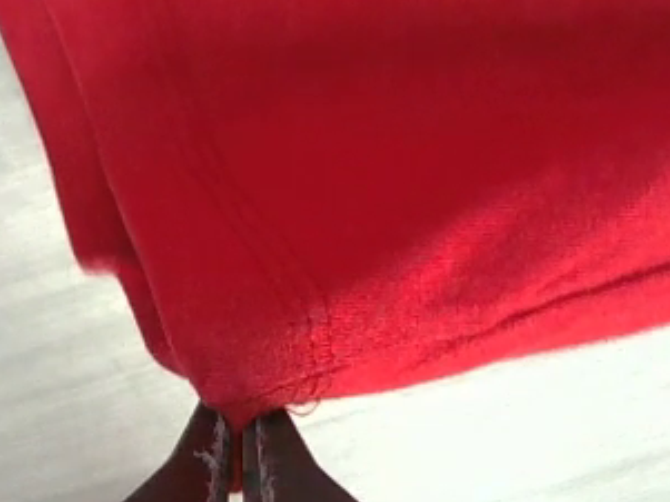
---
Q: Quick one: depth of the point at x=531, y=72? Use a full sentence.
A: Judging by eye, the point at x=531, y=72 is 211 mm from the camera.
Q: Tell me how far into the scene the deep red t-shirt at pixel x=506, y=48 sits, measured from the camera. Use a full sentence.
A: The depth at the deep red t-shirt at pixel x=506, y=48 is 210 mm.
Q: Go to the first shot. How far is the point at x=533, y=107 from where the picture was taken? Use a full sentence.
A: Seen from the camera, the point at x=533, y=107 lies at a depth of 211 mm.
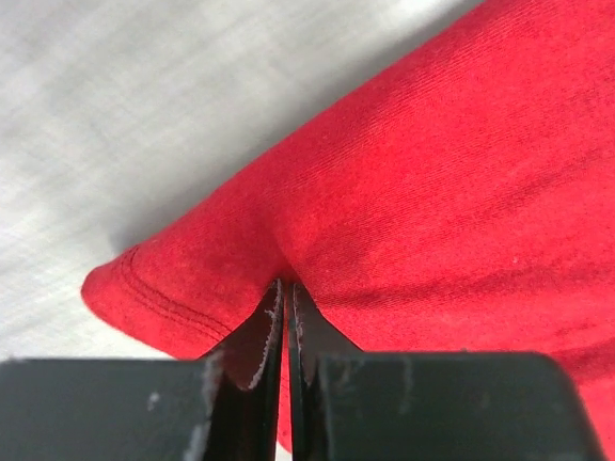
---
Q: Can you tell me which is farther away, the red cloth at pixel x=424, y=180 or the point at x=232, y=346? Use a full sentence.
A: Between the red cloth at pixel x=424, y=180 and the point at x=232, y=346, the object deeper in the scene is the red cloth at pixel x=424, y=180.
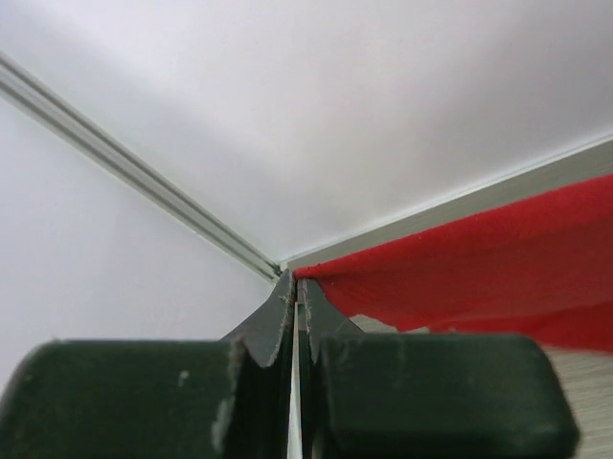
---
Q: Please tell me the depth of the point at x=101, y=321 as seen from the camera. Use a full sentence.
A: Seen from the camera, the point at x=101, y=321 lies at a depth of 405 mm.
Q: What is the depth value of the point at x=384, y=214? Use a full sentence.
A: In camera coordinates, the point at x=384, y=214 has a depth of 694 mm.
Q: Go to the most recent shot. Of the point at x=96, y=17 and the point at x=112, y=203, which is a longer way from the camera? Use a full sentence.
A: In terms of distance to the camera, between the point at x=96, y=17 and the point at x=112, y=203 the larger belongs to the point at x=112, y=203.
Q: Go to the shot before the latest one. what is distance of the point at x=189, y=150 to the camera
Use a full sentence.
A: Measured from the camera, the point at x=189, y=150 is 129 mm away.
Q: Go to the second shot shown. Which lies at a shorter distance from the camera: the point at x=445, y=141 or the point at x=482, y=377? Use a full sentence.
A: Of the point at x=482, y=377 and the point at x=445, y=141, the one nearer the lens is the point at x=482, y=377.
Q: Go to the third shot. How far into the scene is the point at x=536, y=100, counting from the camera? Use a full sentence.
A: Judging by eye, the point at x=536, y=100 is 521 mm from the camera.
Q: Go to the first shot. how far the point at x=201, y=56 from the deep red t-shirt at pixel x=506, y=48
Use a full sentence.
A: The direct distance between the point at x=201, y=56 and the deep red t-shirt at pixel x=506, y=48 works out to 71 mm.
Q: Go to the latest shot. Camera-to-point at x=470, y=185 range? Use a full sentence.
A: The distance from the camera to the point at x=470, y=185 is 647 mm.
